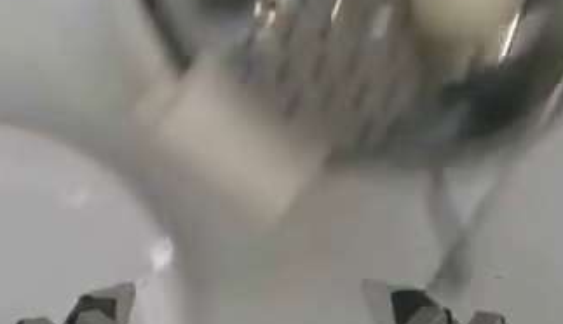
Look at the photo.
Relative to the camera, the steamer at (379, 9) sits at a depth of 37.4 centimetres.
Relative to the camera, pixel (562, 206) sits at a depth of 66.1 centimetres.
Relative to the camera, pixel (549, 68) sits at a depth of 38.0 centimetres.
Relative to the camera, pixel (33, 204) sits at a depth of 42.4 centimetres.
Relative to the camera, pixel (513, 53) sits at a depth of 39.6 centimetres.
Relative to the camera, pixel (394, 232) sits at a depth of 57.5 centimetres.
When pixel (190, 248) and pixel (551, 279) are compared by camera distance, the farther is pixel (551, 279).
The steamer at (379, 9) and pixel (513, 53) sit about 9.7 centimetres from each other.
